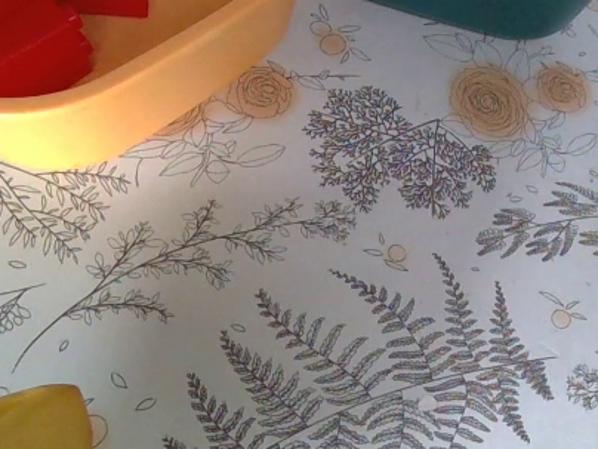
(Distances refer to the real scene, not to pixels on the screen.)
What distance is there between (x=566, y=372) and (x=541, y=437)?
28 mm

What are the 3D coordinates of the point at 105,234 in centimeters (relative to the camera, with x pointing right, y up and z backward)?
(-7.0, -0.4, -22.1)

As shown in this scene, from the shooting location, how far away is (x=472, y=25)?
26.5cm

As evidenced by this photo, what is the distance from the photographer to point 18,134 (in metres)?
0.18

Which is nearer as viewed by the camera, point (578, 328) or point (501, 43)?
point (578, 328)

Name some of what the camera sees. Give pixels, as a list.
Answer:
- orange bin (179,34)

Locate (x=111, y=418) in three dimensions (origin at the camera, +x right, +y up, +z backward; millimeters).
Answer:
(-61, -64, -200)

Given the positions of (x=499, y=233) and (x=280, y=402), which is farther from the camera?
(x=499, y=233)

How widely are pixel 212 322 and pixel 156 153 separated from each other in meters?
0.07

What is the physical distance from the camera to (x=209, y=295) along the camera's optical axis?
0.22m

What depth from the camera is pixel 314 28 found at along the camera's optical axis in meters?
0.26

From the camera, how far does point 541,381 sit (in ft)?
0.72

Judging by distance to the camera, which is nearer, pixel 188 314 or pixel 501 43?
pixel 188 314

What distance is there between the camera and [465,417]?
0.21 m

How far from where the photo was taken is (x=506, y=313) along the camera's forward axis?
22.7 centimetres

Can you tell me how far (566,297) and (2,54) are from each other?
232 mm

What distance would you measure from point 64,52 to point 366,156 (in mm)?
123

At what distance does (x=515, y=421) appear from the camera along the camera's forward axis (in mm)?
212
